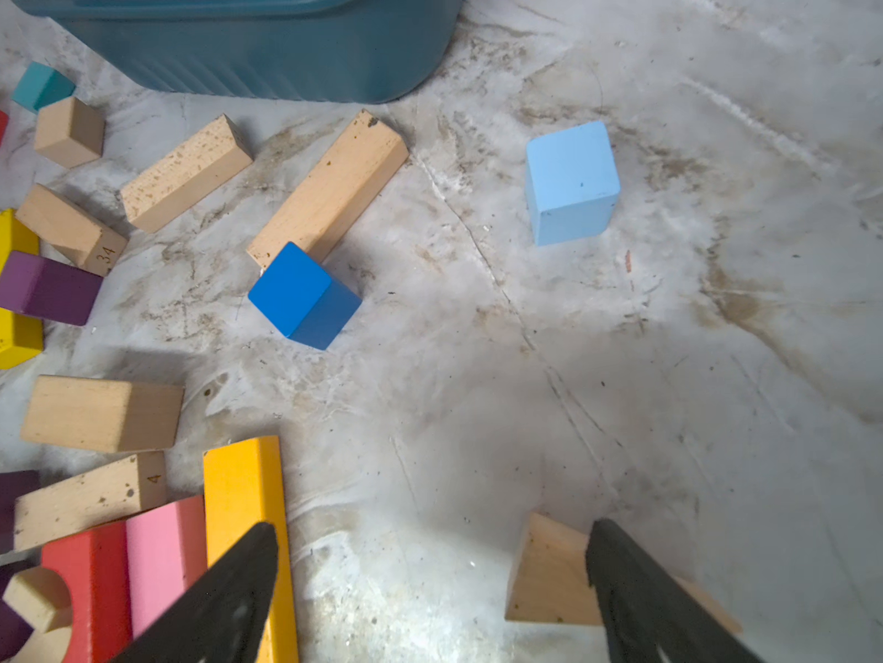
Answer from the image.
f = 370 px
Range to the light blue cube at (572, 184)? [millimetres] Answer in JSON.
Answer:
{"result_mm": 136}
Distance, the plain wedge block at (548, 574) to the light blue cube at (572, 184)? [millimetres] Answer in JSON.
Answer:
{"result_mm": 122}
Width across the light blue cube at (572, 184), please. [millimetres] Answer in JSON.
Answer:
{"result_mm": 32}
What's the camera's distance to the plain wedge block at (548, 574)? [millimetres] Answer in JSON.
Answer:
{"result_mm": 113}
